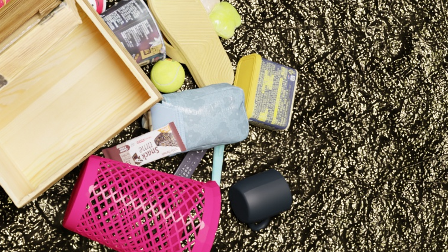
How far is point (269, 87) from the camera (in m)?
1.05
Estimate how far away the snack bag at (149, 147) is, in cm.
95.9
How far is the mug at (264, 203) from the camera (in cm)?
105.6
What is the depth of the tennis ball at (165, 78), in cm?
102.4
